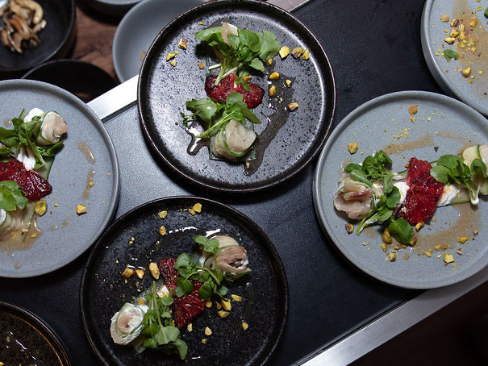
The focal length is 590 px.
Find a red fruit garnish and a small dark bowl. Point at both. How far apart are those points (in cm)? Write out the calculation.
Red fruit garnish: pixel (419, 193), depth ≈ 55.8 cm
Small dark bowl: pixel (74, 76), depth ≈ 72.9 cm
Difference in the image plane ≈ 39.2 cm
Depth difference = 72.9 − 55.8 = 17.1 cm
Straight-line distance = √(difference in the image plane² + depth difference²) = √(39.2² + 17.1²) = 42.8 cm
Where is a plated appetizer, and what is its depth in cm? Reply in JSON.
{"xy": [417, 188], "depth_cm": 55.9}
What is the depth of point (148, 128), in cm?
57.1
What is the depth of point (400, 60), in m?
0.597
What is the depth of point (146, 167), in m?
0.583
